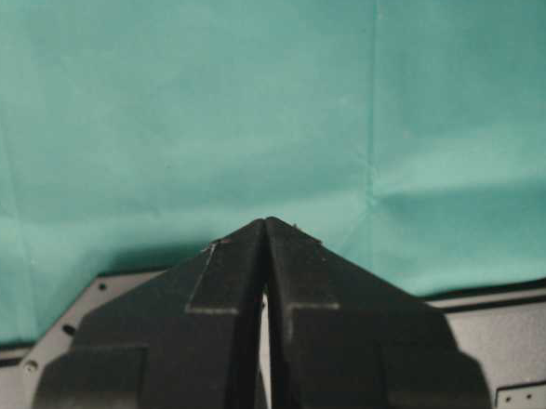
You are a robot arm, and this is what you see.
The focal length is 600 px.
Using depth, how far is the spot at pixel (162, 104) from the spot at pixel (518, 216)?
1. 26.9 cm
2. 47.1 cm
1
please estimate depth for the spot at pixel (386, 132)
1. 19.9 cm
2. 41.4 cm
2
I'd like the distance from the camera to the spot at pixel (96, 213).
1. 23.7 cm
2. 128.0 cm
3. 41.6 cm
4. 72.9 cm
3
